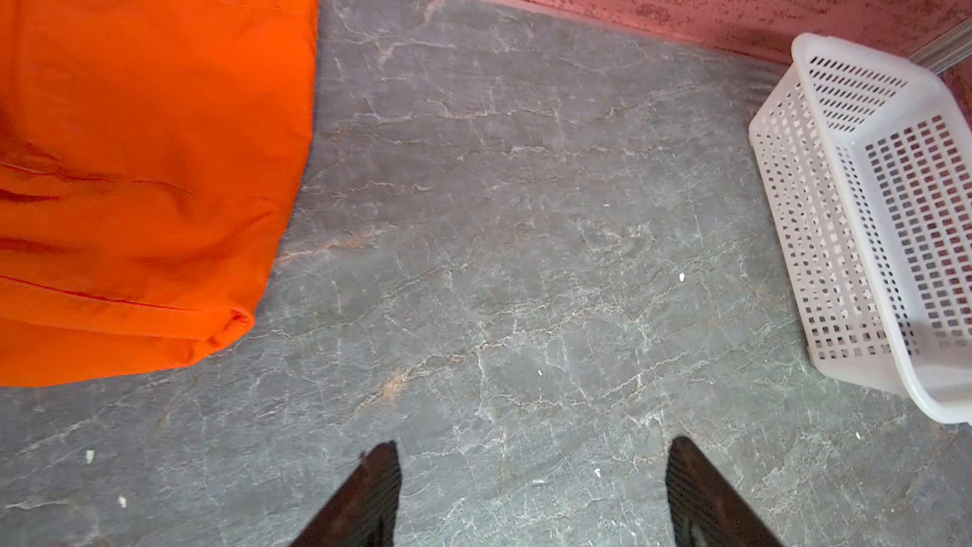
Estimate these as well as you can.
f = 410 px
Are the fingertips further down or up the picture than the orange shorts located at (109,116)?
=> Down.
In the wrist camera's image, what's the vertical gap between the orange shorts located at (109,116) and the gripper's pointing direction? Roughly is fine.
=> 29 millimetres up.
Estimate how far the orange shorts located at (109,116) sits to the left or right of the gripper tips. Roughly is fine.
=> 265 millimetres to the left.
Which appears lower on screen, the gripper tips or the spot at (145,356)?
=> The gripper tips.
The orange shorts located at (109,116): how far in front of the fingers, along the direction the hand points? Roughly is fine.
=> Roughly 204 millimetres.
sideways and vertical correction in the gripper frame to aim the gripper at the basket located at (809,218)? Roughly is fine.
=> 279 millimetres to the right, then 89 millimetres down.
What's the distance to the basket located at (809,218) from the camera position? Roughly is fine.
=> Roughly 410 millimetres.
